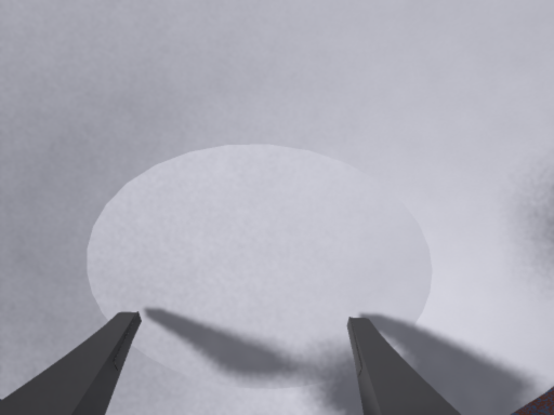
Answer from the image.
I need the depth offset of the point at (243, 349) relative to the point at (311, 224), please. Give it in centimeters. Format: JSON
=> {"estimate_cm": 3.9}
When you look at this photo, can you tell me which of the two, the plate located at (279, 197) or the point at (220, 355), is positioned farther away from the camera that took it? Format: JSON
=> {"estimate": "point at (220, 355)"}
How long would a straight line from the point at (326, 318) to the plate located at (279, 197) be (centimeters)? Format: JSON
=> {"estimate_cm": 6.4}
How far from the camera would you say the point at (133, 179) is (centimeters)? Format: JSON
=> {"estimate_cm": 9.4}
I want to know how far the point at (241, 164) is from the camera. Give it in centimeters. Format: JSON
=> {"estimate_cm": 9.1}
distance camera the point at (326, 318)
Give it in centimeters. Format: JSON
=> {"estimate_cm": 12.8}
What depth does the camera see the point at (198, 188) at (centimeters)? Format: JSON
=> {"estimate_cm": 9.5}
